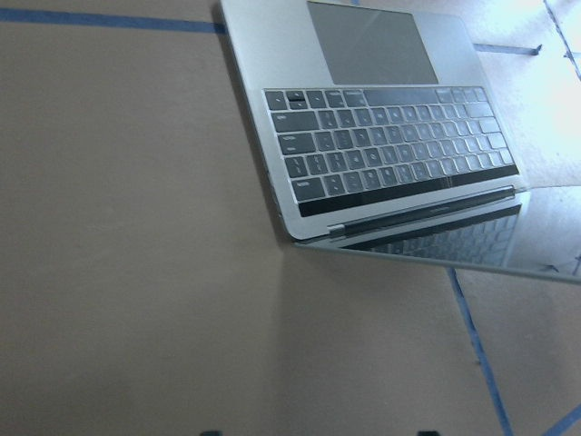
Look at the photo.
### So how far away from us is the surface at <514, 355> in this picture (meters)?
0.372 m from the camera.

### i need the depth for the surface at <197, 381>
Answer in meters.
Looks like 0.245 m.

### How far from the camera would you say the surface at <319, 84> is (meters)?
Looks like 0.351 m.

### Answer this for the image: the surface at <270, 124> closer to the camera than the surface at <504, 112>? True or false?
true

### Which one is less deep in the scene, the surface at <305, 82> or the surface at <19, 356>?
It's the surface at <19, 356>.

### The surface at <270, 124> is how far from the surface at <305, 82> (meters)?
It comes to 0.058 m.

